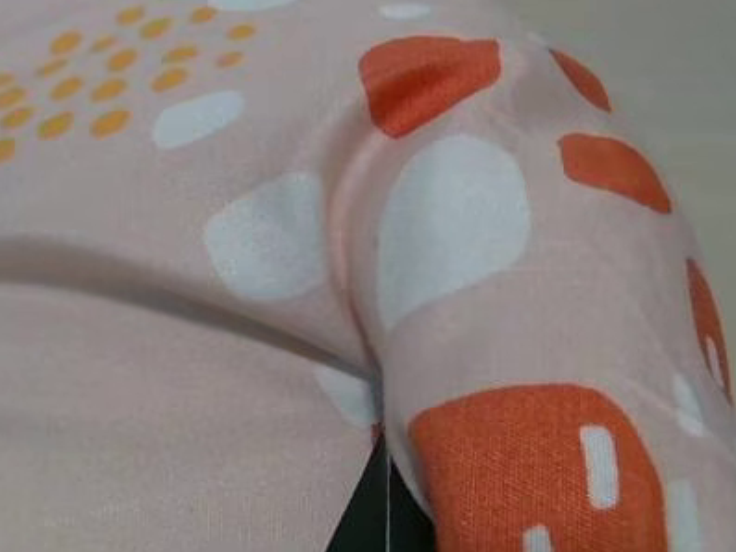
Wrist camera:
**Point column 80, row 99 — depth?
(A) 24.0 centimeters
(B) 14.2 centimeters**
B

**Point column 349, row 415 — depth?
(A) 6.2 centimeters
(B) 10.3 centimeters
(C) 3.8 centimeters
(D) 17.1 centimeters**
B

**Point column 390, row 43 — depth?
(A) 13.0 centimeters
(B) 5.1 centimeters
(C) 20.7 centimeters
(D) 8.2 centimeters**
A

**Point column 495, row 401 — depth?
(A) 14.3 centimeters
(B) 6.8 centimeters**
B

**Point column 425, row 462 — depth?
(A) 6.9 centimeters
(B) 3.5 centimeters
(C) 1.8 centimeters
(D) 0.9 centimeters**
A

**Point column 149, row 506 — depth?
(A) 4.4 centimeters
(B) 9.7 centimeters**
B

